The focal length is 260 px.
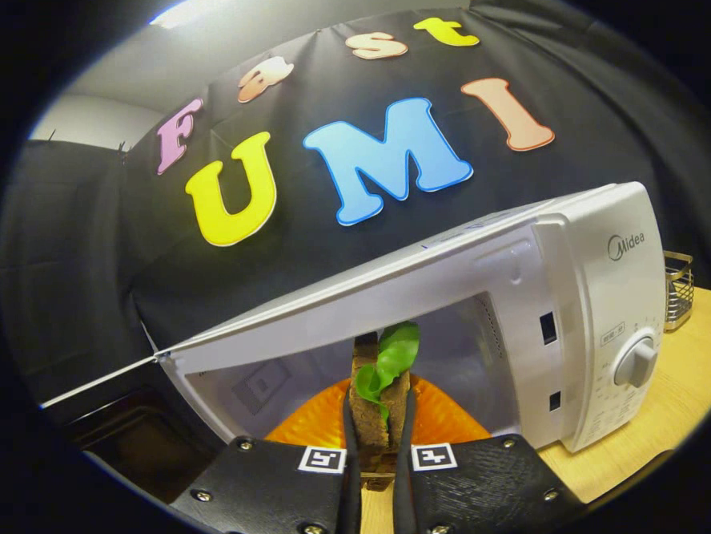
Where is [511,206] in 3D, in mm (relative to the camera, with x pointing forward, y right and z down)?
(480, 331, -154)

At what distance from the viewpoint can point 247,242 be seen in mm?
616

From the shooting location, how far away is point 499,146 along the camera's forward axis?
1.556 feet

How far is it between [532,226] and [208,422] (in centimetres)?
30.0

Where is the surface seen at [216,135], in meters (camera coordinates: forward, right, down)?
(0.639, -0.445, -0.469)

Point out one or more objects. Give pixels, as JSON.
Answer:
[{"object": "orange plate", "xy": [443, 418]}, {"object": "sandwich", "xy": [378, 402]}, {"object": "wire basket", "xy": [677, 289]}, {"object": "microwave", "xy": [580, 297]}]

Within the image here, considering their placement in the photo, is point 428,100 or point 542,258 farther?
point 428,100

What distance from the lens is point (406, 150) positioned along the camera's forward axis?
1.714 ft

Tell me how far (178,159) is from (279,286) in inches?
25.56

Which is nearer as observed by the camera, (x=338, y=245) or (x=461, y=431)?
(x=461, y=431)

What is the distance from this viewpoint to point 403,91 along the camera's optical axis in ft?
1.69

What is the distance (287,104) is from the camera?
58.1cm

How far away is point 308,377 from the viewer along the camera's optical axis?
1.180ft

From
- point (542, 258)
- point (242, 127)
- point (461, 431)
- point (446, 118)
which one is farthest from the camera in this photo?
point (242, 127)

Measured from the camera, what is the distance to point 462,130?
49.1 cm

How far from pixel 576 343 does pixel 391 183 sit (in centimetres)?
50.7

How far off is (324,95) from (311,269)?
0.53 meters

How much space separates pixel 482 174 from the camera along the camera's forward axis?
49.1 cm
